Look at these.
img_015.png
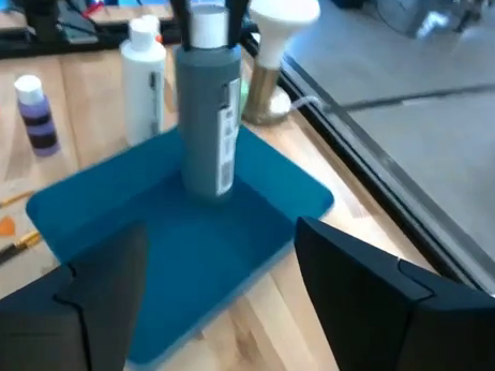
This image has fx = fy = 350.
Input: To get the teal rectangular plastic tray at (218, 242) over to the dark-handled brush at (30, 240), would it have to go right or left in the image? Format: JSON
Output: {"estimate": "left"}
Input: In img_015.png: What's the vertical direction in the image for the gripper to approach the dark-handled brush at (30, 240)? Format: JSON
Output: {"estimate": "down"}
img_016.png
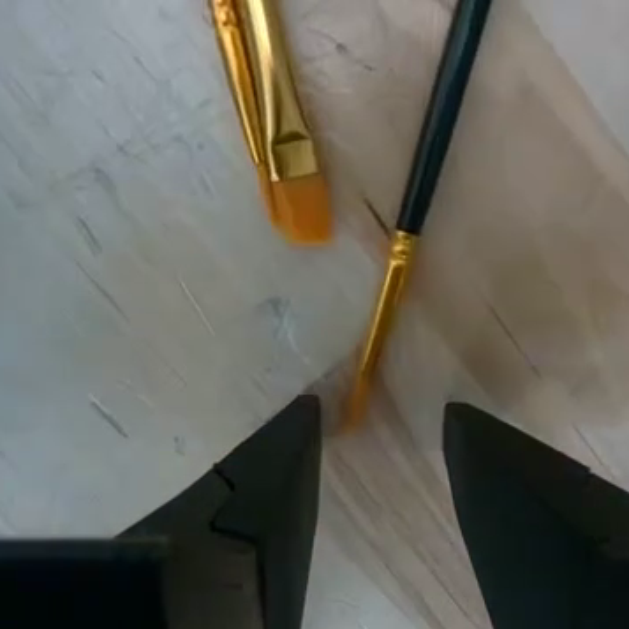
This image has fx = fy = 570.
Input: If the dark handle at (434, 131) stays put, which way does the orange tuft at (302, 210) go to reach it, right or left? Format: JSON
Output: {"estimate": "right"}
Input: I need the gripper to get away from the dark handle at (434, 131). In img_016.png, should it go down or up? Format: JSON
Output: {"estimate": "down"}
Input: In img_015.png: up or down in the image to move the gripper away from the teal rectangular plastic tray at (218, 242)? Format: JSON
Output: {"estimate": "up"}
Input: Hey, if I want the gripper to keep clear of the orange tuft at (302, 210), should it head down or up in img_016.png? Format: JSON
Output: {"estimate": "down"}
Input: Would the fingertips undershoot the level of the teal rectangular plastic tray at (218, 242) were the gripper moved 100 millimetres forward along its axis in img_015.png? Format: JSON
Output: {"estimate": true}
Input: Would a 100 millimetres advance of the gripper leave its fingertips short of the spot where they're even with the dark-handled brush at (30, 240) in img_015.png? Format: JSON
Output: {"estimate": true}
